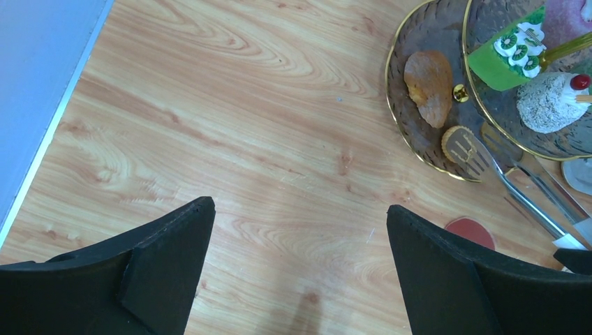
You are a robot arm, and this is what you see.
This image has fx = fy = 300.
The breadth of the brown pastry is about 2.2 inches.
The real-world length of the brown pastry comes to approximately 3.5 inches.
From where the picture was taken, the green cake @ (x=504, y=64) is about 10.0 inches away.
